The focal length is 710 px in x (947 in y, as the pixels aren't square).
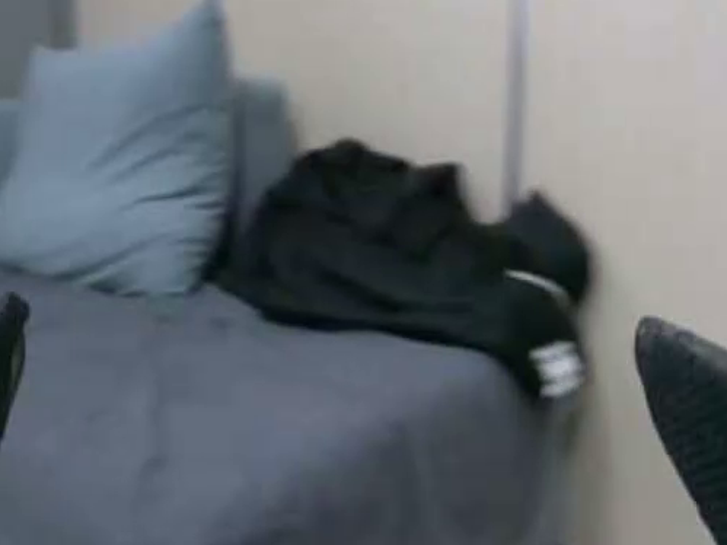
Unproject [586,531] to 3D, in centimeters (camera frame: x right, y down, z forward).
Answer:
(32.3, 28.6, 107.0)

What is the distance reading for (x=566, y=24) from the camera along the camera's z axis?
1038 millimetres

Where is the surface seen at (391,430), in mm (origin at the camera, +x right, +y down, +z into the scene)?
(25, 113, 677)

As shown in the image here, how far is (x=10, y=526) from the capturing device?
584 mm

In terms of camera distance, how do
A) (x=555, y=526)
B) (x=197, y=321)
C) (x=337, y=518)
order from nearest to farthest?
1. (x=337, y=518)
2. (x=197, y=321)
3. (x=555, y=526)

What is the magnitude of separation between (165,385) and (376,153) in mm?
575

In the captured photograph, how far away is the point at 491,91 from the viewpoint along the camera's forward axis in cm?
111.0

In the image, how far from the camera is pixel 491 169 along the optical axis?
1.121m

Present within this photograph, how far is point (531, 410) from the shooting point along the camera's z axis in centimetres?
89.8

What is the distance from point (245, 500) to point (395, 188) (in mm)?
623

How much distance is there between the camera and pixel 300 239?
108.6 centimetres

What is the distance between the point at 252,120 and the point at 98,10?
2.387 feet

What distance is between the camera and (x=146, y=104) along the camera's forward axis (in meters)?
1.180

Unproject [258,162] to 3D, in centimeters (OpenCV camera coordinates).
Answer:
(-18.8, -14.4, 127.3)

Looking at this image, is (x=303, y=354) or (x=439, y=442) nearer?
(x=439, y=442)

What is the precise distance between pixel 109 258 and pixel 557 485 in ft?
2.467

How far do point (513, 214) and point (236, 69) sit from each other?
25.54 inches

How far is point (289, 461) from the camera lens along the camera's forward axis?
58.5 centimetres

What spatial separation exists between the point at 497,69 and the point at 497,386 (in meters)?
0.417

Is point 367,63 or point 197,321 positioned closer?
point 197,321

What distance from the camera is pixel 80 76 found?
132.1cm

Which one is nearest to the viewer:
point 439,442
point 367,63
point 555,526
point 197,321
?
point 439,442
